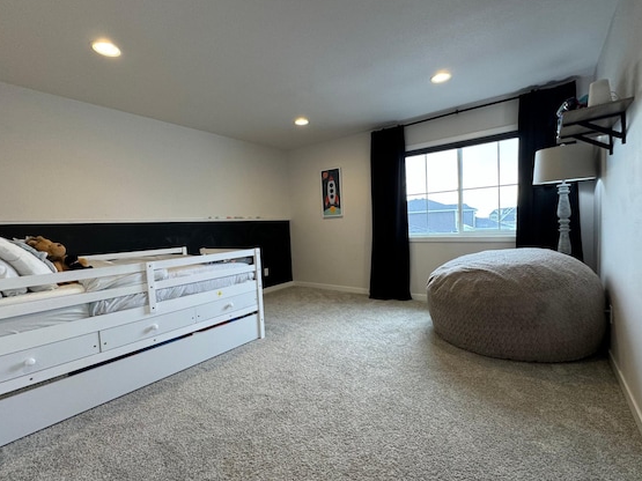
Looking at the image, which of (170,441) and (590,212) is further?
(590,212)

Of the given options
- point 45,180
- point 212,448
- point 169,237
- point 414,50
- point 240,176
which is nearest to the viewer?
point 212,448

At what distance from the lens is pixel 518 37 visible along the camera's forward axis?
207cm

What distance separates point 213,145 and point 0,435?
10.7 ft

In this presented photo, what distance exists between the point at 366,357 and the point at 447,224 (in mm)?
2097

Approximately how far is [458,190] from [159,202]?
3.37 m

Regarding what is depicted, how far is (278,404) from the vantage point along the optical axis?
168cm

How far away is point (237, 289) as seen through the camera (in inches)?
98.4

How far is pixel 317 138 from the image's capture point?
4244mm

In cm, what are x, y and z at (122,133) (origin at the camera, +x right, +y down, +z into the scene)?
(-199, -107, 303)

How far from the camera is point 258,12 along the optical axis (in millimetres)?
1708

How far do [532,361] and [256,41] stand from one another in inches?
109

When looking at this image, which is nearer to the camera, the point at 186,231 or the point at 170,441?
the point at 170,441

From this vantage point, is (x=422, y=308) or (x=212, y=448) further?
(x=422, y=308)

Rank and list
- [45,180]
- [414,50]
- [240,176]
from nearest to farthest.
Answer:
[414,50] → [45,180] → [240,176]

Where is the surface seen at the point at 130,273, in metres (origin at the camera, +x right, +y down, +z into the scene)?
(-1.20, 0.21, 1.90)

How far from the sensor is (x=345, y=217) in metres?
4.31

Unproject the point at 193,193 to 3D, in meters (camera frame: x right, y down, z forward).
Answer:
(-1.54, -0.57, 3.66)

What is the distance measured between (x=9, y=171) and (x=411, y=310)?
382 centimetres

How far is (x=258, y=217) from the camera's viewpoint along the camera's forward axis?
443 cm

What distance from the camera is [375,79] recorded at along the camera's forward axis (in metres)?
2.58

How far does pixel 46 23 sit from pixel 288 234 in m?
3.55

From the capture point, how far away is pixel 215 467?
1.25 meters
